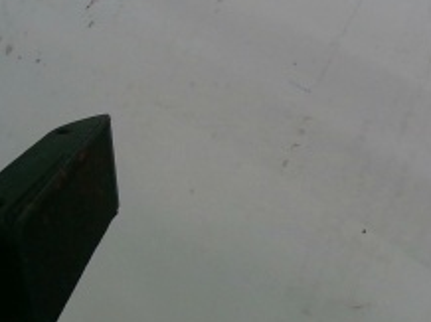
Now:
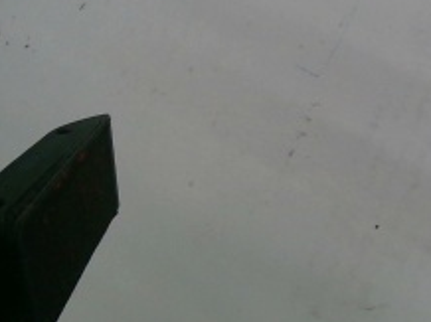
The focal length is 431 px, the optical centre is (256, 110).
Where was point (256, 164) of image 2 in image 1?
[252, 173]
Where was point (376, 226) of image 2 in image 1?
[364, 230]
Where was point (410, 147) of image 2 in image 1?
[395, 157]
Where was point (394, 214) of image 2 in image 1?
[380, 219]
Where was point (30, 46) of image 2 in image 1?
[41, 60]
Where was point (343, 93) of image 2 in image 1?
[333, 107]
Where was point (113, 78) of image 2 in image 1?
[119, 91]
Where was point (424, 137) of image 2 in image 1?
[408, 148]
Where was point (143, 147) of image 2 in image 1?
[147, 156]
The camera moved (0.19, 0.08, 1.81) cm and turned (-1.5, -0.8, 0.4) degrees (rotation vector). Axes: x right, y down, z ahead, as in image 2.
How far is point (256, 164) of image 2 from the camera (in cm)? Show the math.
Match in image 1: (252, 173)
Lens distortion: small
Corrected for the turn = (252, 173) rotated by (1.5, 0.8, -0.4) degrees = (258, 162)
Disparity in x = 258 - 256 = 2 px, too small to triangulate
Depth ~ 23.5 cm
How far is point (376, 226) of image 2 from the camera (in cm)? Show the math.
Match in image 1: (364, 230)
Lens distortion: small
Corrected for the turn = (364, 230) rotated by (1.5, 0.8, -0.4) degrees = (370, 218)
Disparity in y = 218 - 226 = -8 px, too small to triangulate
Depth ~ 22.5 cm
